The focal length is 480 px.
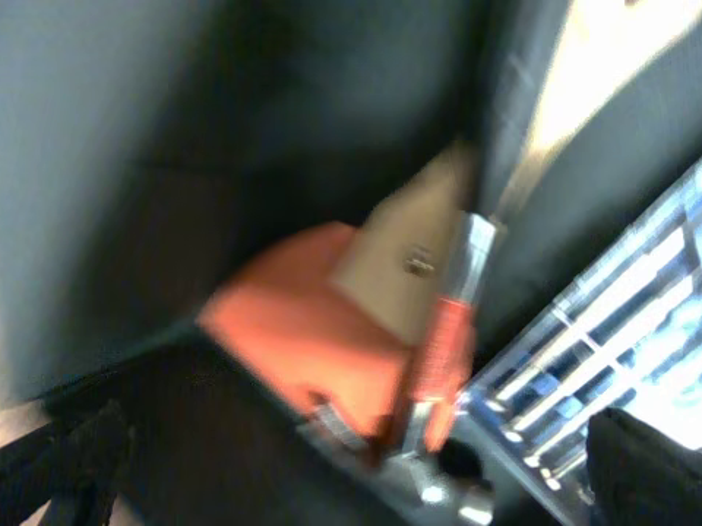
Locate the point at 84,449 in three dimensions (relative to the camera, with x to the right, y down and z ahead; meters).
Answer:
(-0.046, 0.032, 0.082)

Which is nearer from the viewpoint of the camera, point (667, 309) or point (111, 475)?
point (111, 475)

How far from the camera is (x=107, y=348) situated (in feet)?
0.469

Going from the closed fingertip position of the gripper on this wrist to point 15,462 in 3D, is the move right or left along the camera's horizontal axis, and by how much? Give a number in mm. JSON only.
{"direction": "left", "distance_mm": 48}

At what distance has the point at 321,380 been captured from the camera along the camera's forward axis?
6.26 inches

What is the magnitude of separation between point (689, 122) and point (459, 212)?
0.217 feet

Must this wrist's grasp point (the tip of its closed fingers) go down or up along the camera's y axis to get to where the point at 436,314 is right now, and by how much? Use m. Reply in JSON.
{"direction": "up", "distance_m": 0.019}

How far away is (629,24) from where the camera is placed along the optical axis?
0.109m

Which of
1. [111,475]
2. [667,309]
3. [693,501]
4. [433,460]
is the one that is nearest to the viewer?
[693,501]

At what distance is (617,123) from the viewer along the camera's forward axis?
0.130m

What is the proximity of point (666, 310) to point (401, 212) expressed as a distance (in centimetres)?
7.9

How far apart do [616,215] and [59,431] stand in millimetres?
141

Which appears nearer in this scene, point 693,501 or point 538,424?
point 693,501

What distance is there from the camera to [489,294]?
0.147 m

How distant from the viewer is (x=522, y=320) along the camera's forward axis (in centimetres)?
14.4

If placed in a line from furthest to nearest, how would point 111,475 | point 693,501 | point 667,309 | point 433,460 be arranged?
point 433,460
point 667,309
point 111,475
point 693,501

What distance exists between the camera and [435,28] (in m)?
0.140

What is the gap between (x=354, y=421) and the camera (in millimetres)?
158

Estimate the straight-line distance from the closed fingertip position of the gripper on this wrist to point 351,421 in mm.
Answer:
66

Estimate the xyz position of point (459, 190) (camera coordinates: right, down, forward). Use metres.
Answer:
(0.029, -0.019, 0.127)

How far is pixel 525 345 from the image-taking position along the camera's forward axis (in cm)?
14.5

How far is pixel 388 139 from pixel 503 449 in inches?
4.14

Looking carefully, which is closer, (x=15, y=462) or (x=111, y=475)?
(x=15, y=462)

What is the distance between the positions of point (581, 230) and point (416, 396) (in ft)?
0.225

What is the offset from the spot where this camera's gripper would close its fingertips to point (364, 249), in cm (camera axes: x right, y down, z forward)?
(0.4, -3.8, 4.9)

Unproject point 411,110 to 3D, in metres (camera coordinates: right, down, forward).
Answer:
(0.019, -0.047, 0.145)

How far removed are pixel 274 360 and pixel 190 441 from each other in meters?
0.036
